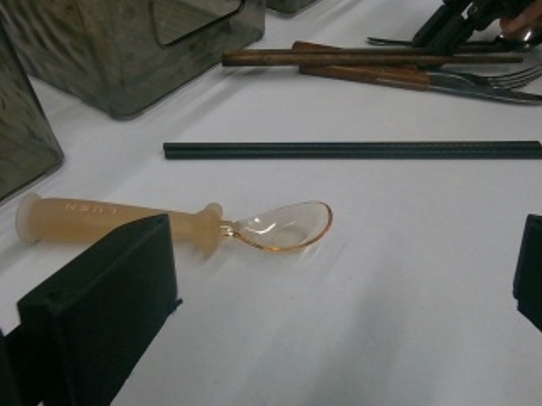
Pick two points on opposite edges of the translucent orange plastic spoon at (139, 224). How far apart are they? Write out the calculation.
Physical size ≈ 13.0 cm
Edges: (16, 221), (326, 230)
Size in pixels = sqrt((326 - 16)^2 + (230 - 221)^2) = 310 px
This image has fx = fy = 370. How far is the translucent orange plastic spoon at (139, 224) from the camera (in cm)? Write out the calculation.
Depth = focal length * physical size / size in pixels = 370 * 13.0 / 310 = 15.5 cm
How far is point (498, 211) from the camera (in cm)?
20.1
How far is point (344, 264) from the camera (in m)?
0.166
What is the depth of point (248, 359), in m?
0.135
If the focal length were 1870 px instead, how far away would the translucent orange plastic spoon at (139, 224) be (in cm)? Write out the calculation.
Depth = focal length * physical size / size in pixels = 1870 * 13.0 / 310 = 78.4 cm
